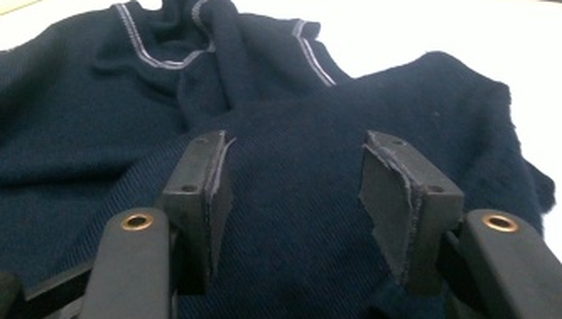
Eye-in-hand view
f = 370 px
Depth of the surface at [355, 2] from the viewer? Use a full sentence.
Relative to the camera, the surface at [355, 2] sits at a depth of 0.428m.

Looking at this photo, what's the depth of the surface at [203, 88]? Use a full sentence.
The camera sees the surface at [203, 88] at a depth of 0.258m.

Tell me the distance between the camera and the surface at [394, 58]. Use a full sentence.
The scene depth at the surface at [394, 58] is 0.323m.

